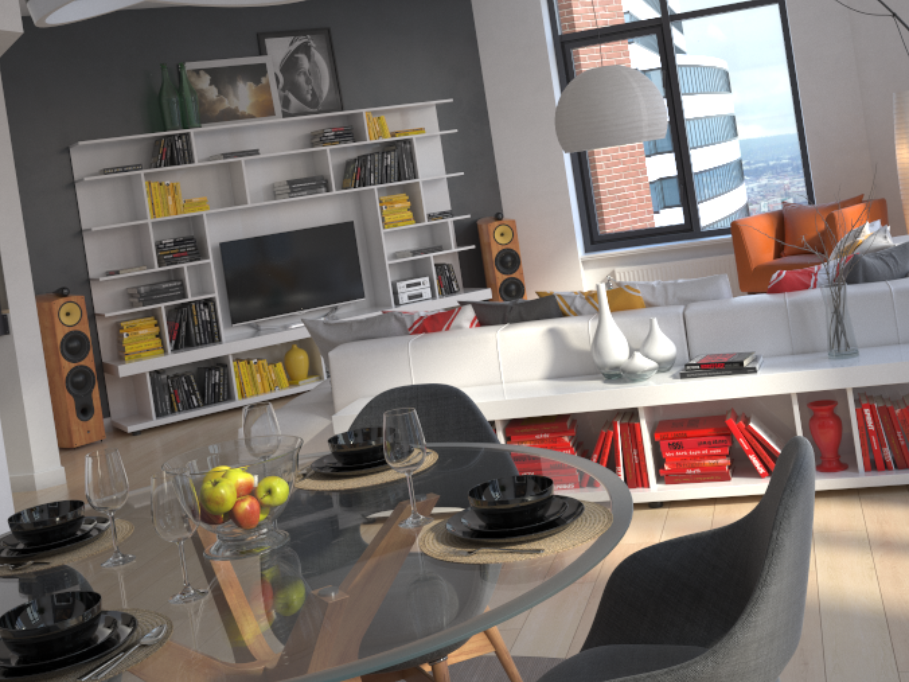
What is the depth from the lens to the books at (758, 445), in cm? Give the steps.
Edge pixels: (739, 415), (774, 468)
True size parallel to the image plane ≈ 25.4 cm
Size in the image = √((774 − 739)² + (468 − 415)²) = 64 px
Focal length ≈ 1190 px
Distance = focal length × true size ÷ size in the image = 1190 × 25.4 ÷ 64 = 472.3 cm
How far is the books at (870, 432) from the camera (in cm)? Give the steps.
Edge pixels: (861, 402), (879, 471)
True size parallel to the image plane ≈ 27.5 cm
Size in the image = √((879 − 861)² + (471 − 402)²) = 71 px
Distance = focal length × true size ÷ size in the image = 1190 × 27.5 ÷ 71 = 460.9 cm
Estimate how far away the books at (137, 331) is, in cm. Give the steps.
Edge pixels: (121, 334), (160, 329)
True size parallel to the image plane ≈ 27.8 cm
Size in the image = √((160 − 121)² + (334 − 329)²) = 39 px
Distance = focal length × true size ÷ size in the image = 1190 × 27.8 ÷ 39 = 848.3 cm
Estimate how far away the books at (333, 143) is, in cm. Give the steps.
Edge pixels: (311, 144), (355, 141)
True size parallel to the image plane ≈ 34.0 cm
Size in the image = √((355 − 311)² + (144 − 141)²) = 44 px
Distance = focal length × true size ÷ size in the image = 1190 × 34.0 ÷ 44 = 919.5 cm
